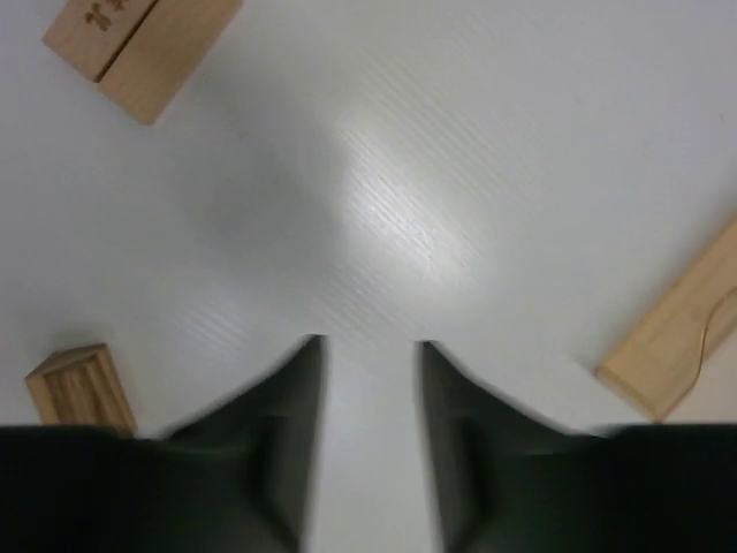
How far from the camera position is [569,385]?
316mm

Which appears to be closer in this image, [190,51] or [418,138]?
[190,51]

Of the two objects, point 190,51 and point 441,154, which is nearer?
point 190,51

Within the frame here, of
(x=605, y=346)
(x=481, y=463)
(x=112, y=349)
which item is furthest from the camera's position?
(x=605, y=346)

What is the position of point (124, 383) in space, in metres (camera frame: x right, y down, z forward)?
(-0.148, 0.059, 0.264)

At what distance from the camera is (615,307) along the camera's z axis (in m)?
0.302

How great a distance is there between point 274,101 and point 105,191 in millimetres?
99

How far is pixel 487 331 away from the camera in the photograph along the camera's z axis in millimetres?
292

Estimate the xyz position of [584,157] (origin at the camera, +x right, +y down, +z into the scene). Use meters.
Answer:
(0.123, -0.074, 0.267)

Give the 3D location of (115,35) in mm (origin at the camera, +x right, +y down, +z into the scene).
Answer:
(-117, -111, 201)

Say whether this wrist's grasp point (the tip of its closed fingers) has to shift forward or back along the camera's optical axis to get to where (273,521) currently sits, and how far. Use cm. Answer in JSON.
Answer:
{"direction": "back", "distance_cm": 7.4}

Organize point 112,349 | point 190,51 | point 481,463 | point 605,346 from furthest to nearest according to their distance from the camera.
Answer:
point 605,346 > point 112,349 > point 190,51 > point 481,463

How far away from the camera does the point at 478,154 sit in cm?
25.6

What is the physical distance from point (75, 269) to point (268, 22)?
163 millimetres

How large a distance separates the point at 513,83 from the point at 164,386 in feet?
0.870

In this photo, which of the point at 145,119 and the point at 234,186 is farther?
the point at 234,186

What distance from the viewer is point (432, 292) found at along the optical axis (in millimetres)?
277

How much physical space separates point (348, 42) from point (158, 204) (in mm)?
129

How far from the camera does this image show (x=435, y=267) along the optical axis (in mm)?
273

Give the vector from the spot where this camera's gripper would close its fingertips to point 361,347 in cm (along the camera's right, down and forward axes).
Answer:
(-0.7, 1.9, 13.2)

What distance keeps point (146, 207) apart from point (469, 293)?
0.622 feet

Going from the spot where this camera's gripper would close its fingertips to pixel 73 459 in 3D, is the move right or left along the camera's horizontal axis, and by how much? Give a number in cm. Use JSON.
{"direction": "left", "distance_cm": 1.9}

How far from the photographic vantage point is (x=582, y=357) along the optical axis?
310mm

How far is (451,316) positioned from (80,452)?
26.1 cm

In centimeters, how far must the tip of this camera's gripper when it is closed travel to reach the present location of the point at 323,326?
12.7

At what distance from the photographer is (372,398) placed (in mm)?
293

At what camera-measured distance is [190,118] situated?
227mm
